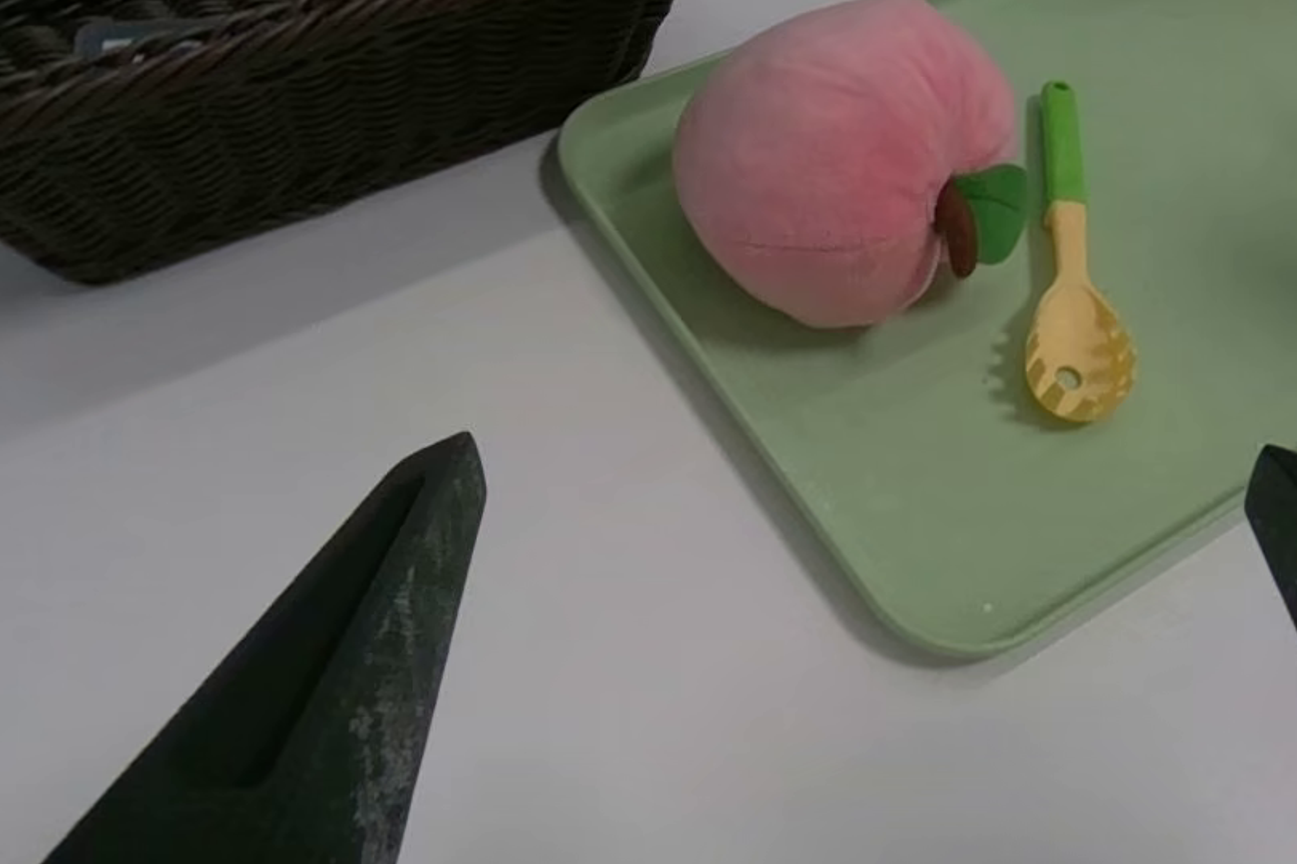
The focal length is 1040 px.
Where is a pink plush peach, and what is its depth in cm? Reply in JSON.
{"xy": [851, 120], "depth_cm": 30.5}
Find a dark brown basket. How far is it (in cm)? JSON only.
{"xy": [395, 53], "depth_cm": 31.9}
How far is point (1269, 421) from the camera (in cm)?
36.4
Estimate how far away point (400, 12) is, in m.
0.296
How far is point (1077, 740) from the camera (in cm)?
30.5
